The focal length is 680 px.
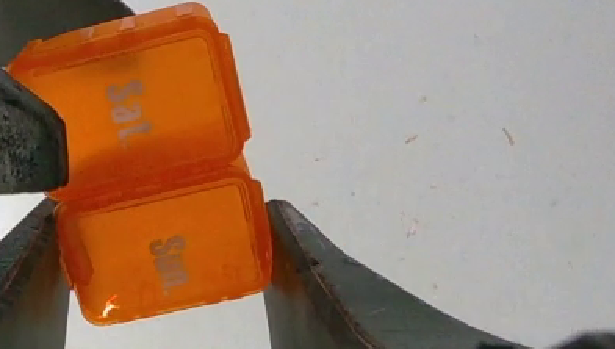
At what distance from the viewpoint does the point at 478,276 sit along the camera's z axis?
11.54 inches

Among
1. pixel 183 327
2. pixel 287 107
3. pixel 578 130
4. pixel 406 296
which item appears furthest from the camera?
pixel 183 327

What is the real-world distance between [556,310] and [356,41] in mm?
134

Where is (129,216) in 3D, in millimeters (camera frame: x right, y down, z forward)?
(-32, 8, 119)

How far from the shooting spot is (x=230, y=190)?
123 mm

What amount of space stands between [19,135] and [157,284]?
0.140ft

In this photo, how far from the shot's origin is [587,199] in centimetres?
28.0

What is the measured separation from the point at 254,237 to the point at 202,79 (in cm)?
3.2

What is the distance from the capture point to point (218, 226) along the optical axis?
12.5 cm

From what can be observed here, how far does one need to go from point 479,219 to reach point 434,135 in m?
0.039

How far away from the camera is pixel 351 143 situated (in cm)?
30.7

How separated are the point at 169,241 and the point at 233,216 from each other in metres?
0.013

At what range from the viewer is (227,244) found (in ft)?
0.414

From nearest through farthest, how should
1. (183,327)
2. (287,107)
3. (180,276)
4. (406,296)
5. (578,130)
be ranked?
(406,296) → (180,276) → (578,130) → (287,107) → (183,327)

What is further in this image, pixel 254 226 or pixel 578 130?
pixel 578 130

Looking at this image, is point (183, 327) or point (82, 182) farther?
point (183, 327)

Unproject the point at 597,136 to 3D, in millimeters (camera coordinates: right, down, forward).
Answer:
(106, -15, 279)

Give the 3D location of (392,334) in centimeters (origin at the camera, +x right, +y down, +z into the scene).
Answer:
(0.9, 1.8, 8.1)

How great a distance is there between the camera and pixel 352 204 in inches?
12.13

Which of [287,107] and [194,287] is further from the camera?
[287,107]

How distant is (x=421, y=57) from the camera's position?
0.297 metres

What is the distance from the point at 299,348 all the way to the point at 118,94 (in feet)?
0.169

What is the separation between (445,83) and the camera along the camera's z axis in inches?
11.59
